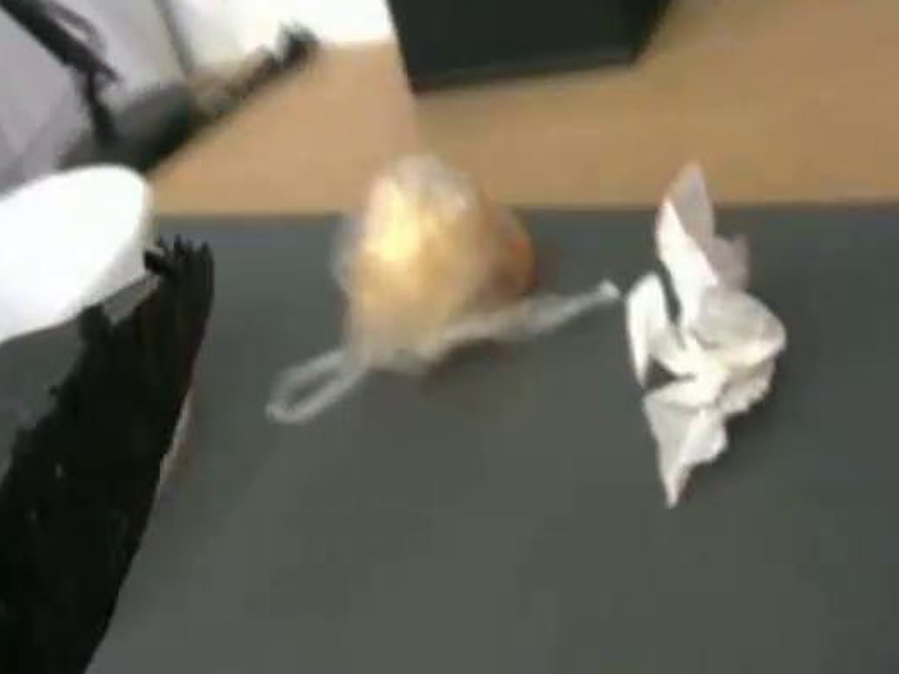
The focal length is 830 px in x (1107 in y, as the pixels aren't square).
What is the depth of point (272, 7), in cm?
93.4
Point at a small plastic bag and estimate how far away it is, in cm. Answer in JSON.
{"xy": [435, 263], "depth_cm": 39.2}
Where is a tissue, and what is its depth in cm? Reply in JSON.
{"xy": [715, 346], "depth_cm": 32.0}
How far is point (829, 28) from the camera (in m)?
0.531
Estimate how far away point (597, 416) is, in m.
0.345
